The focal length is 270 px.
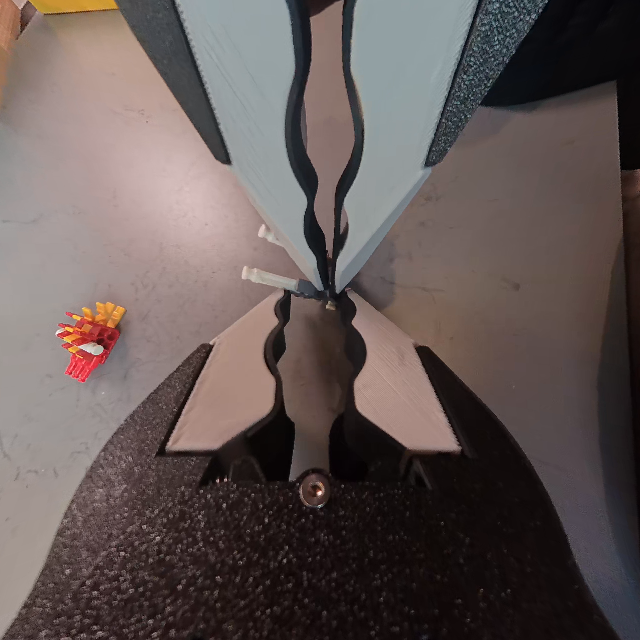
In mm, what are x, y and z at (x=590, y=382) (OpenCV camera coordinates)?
(127, 29, 126)

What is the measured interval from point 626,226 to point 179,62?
223 millimetres

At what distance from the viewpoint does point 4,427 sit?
17.2 cm

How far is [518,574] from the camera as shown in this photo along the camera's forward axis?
1.66 inches

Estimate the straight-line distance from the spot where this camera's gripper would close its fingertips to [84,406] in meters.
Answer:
0.163

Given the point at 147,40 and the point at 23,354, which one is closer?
the point at 147,40

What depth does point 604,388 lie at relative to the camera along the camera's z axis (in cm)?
12.4

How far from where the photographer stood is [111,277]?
0.193 metres

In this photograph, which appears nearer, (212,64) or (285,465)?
(212,64)

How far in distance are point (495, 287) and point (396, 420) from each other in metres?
0.116

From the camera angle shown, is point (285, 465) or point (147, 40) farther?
point (285, 465)

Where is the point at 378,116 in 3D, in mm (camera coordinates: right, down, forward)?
(15, -52, 68)

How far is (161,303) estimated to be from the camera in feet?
0.590

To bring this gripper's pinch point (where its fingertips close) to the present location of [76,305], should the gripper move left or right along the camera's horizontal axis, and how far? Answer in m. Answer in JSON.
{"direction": "left", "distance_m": 0.173}

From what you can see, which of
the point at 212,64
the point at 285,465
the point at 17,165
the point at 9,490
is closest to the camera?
the point at 212,64

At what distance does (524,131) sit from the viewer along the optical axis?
16.9 centimetres

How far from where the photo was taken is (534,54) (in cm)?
16.2

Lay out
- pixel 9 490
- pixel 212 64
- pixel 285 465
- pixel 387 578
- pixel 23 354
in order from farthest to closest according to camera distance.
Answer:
pixel 23 354 > pixel 9 490 > pixel 285 465 > pixel 212 64 > pixel 387 578

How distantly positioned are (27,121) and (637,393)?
51.0 cm

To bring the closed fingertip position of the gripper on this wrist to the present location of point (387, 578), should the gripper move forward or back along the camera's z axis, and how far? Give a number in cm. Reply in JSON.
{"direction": "back", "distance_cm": 11.1}

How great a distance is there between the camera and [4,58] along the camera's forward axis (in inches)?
11.80

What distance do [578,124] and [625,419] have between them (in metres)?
0.171

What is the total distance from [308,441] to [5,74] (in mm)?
506

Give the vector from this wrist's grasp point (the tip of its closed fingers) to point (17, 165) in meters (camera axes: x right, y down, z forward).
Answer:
(-0.280, -0.128, 0.095)

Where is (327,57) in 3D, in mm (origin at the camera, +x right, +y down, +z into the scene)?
(6, -214, 219)

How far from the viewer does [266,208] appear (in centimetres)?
9.1

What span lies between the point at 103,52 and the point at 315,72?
0.242 m
